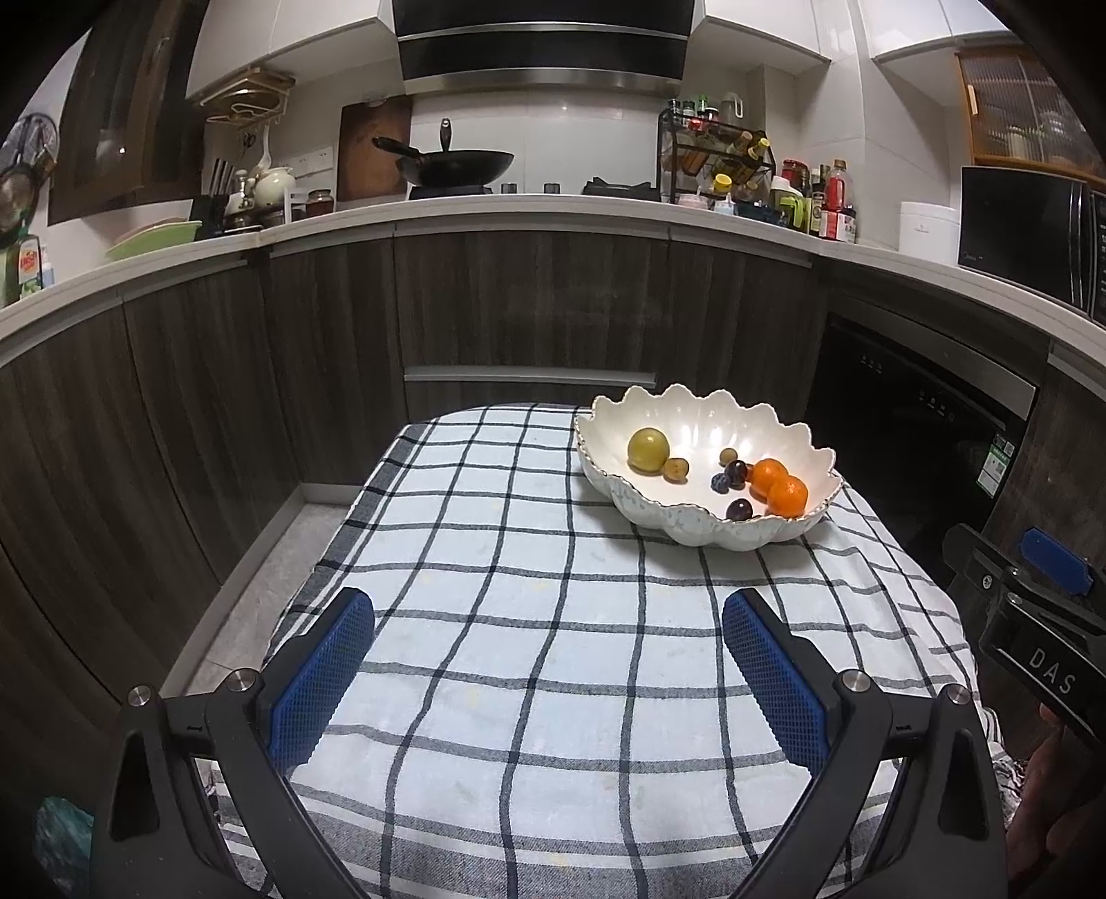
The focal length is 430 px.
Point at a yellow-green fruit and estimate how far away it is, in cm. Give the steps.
Position in the image: (647, 451)
Endpoints: (648, 427), (648, 473)
Size in the image = 473 - 427 = 46 px
Real size ~ 4.9 cm
Distance = focal length * real size / size in the image = 430 * 4.9 / 46 = 45.8 cm
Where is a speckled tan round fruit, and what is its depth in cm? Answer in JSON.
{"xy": [677, 466], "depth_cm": 43.5}
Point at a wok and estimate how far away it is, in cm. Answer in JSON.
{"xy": [451, 167], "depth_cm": 84.0}
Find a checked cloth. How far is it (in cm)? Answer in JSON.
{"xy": [547, 722], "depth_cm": 22.3}
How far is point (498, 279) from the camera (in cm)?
82.4
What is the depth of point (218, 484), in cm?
73.2
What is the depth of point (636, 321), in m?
0.867
